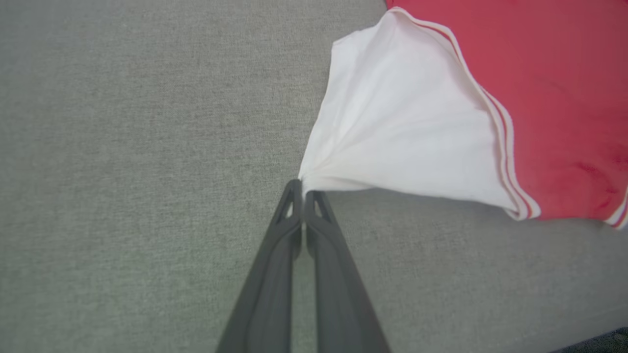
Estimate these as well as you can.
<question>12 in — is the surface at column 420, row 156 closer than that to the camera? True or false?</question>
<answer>true</answer>
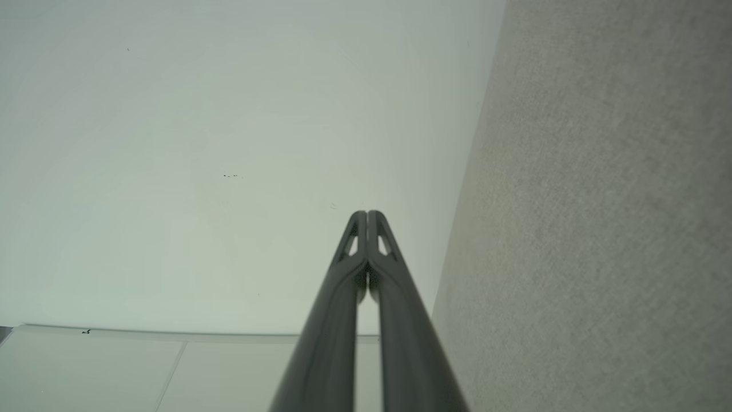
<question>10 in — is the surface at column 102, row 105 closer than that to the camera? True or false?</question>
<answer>false</answer>
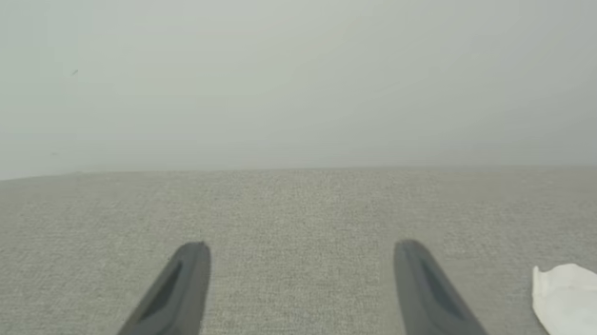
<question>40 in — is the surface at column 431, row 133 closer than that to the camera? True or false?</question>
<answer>true</answer>
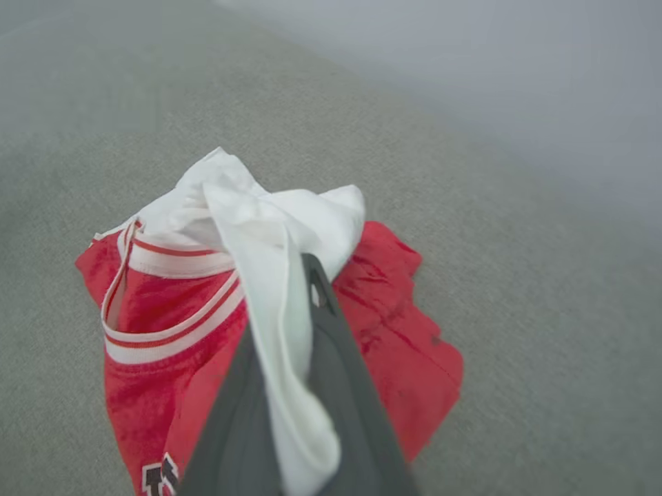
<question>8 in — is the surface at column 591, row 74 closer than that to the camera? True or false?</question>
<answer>false</answer>
